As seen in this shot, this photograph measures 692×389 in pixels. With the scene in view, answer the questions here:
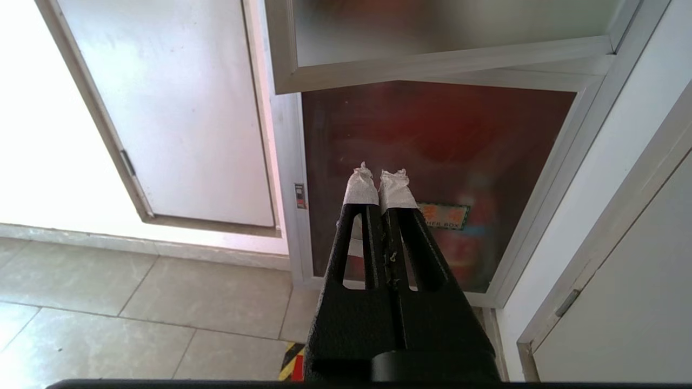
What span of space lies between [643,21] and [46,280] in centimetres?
191.1

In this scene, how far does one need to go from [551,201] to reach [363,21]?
2.022 ft

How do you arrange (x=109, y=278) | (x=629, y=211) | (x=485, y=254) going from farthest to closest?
(x=109, y=278) → (x=485, y=254) → (x=629, y=211)

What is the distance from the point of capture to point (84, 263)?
139.3 cm

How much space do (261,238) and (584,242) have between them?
1.016 meters

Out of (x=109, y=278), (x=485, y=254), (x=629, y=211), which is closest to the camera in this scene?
(x=629, y=211)

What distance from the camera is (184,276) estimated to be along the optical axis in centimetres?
135.4

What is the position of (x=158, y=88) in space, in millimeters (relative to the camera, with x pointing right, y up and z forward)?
(-554, 309, 1014)

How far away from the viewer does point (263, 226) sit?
4.318ft

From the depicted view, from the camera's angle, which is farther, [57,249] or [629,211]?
[57,249]

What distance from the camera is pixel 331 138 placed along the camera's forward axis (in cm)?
79.7

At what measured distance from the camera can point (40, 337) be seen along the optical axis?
1.170m

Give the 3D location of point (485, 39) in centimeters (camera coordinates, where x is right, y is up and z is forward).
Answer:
(20.3, 22.8, 50.9)

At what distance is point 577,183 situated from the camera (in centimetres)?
72.4

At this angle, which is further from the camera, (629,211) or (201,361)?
(201,361)

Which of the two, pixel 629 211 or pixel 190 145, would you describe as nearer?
pixel 629 211

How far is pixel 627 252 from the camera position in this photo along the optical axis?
1.924 feet

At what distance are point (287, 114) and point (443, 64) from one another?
38.1 centimetres

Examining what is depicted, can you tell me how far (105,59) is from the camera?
979 millimetres

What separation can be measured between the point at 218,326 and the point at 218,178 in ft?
1.692

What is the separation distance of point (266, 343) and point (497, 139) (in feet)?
3.134

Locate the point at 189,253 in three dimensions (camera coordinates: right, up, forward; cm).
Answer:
(-64.0, -24.0, 140.5)

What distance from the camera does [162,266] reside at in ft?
4.564
